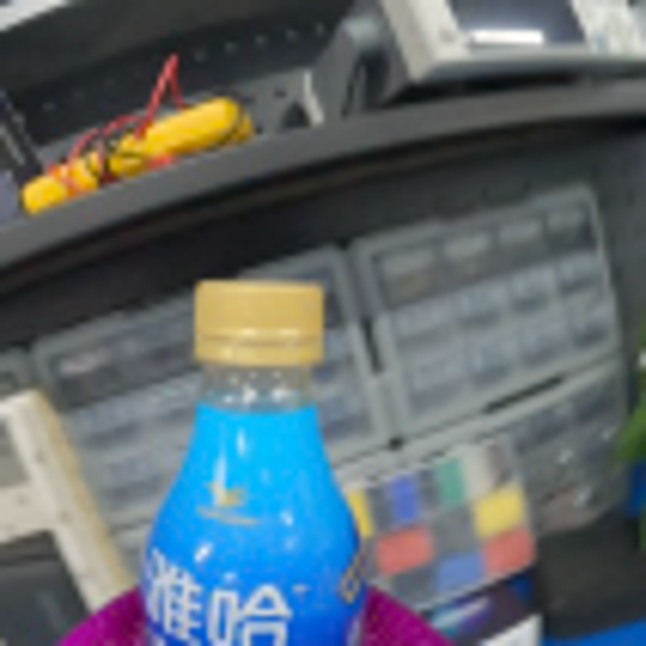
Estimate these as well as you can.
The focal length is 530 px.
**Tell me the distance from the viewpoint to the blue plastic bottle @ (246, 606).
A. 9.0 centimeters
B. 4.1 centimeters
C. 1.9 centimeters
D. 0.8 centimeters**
A

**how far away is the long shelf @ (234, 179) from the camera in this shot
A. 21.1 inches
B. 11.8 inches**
B

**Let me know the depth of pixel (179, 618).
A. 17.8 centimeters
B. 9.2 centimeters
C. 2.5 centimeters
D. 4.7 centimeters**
B

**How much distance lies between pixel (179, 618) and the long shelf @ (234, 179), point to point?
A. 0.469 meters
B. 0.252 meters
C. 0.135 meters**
B

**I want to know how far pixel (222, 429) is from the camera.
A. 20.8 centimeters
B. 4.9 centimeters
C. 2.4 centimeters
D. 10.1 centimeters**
D

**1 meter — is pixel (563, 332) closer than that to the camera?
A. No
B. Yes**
B

